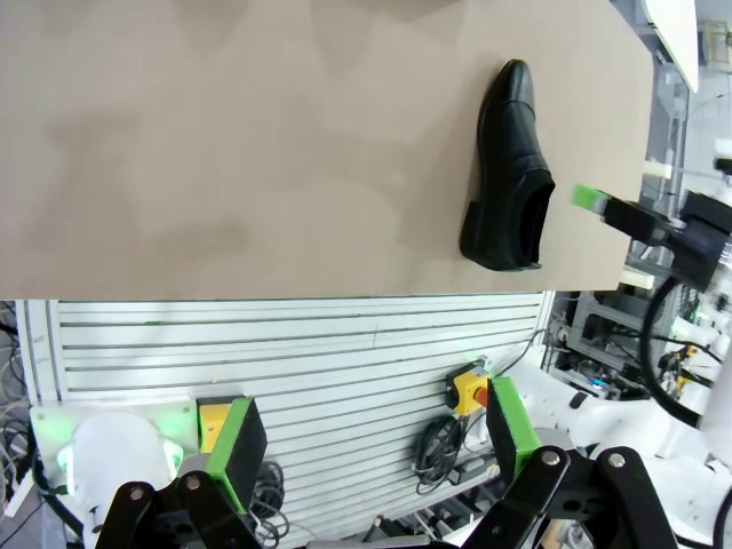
Hey, which is nearer the camera, the surface at column 113, row 361 or the tabletop at column 252, row 149? -> The tabletop at column 252, row 149 is nearer the lens.
Which object lies further away from the lens, the lone shoe at column 510, row 170 or the surface at column 460, row 420? -> Probably the surface at column 460, row 420.
From the camera's point of view, is the surface at column 94, row 324 or the surface at column 54, row 49 farther away? -> The surface at column 94, row 324 sits farther back.
Which is nearer to us in this shot, the surface at column 475, row 47 or the surface at column 343, row 494? -> The surface at column 475, row 47 is closest.
I'd like to know the distance between the tabletop at column 252, row 149 and the surface at column 527, row 112. -> About 33.8 cm apart.
